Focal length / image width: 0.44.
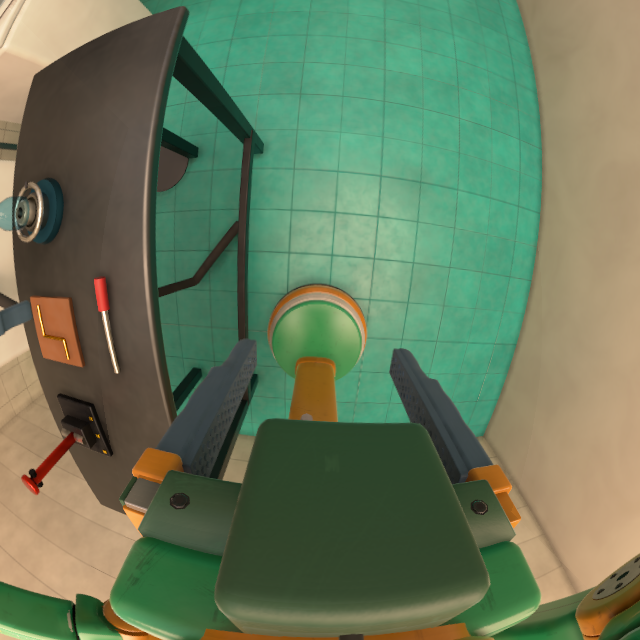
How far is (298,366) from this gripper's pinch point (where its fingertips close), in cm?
90.1

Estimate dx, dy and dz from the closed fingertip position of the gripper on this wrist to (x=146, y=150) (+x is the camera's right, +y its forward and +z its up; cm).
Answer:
(-24.0, 12.0, 25.4)

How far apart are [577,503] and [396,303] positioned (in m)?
1.247

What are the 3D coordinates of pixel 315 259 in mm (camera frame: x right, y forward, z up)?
(-19, 1174, 255)

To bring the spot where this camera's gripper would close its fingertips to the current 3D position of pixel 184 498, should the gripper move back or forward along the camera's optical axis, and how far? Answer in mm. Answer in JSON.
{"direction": "back", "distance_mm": 119}

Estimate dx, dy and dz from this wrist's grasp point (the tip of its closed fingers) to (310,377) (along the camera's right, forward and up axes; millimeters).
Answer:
(-35, 786, -174)

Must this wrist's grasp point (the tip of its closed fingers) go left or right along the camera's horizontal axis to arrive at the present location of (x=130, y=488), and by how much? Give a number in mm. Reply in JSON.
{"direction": "left", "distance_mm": 53}

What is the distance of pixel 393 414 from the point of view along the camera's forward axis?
1424mm

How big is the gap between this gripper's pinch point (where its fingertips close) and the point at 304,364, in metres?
0.894

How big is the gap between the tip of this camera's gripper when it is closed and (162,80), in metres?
0.436

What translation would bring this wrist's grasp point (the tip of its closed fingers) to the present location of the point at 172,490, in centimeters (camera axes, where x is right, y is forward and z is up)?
(-3.6, -11.8, -1.6)

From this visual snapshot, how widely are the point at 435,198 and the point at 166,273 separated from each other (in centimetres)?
126.7

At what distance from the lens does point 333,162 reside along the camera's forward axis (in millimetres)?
1043

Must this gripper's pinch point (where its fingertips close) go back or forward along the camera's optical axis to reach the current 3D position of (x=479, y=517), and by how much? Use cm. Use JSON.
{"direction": "back", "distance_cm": 12.2}

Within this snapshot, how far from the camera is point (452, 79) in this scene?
0.883 m

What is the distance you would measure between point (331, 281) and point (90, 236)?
97.0 cm

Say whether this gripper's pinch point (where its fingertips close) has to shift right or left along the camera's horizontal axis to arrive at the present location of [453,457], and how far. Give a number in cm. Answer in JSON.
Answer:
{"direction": "right", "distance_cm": 4.1}

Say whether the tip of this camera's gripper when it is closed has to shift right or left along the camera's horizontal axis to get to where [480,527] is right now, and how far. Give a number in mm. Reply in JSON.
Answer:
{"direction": "right", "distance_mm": 32}

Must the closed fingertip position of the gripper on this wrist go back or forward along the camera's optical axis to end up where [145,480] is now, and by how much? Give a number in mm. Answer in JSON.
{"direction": "back", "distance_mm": 110}

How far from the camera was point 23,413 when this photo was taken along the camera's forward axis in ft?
3.658
